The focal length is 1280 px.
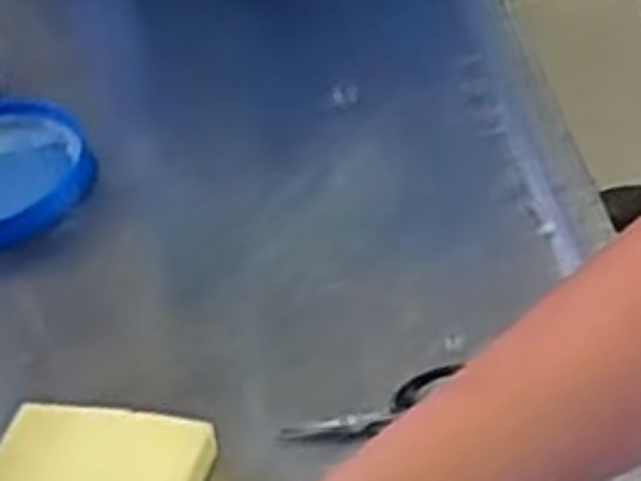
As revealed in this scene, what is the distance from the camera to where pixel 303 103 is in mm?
871

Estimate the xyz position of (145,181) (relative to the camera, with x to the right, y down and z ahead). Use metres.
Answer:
(-0.107, -0.036, 0.824)

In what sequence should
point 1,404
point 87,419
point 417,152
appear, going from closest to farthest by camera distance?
point 87,419
point 1,404
point 417,152

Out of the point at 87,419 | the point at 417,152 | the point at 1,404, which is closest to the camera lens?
the point at 87,419

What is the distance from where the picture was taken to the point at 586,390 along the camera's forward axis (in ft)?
1.369

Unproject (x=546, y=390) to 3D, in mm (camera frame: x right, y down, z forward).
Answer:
(75, 50, 418)

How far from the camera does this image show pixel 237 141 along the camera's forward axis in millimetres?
850

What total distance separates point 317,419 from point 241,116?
0.267m

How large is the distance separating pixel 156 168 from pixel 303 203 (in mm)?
101

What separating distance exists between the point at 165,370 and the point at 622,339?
13.88 inches

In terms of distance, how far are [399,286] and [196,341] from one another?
0.118m

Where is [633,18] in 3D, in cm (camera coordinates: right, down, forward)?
(59.5, -42.5, 240.8)

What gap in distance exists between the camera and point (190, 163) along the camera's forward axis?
0.836 m

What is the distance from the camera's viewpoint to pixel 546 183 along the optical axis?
0.756 metres

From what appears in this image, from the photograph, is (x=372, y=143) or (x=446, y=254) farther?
(x=372, y=143)

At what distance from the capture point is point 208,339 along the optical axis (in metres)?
0.728

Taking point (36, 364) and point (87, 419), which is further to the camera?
point (36, 364)

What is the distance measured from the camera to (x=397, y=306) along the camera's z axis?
0.727 m

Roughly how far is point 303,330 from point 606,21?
1854 mm

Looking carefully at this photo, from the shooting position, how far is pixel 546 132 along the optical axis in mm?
796

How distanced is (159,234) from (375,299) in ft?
0.472

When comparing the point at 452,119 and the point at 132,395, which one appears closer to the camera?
the point at 132,395

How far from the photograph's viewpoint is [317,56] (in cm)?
90.9
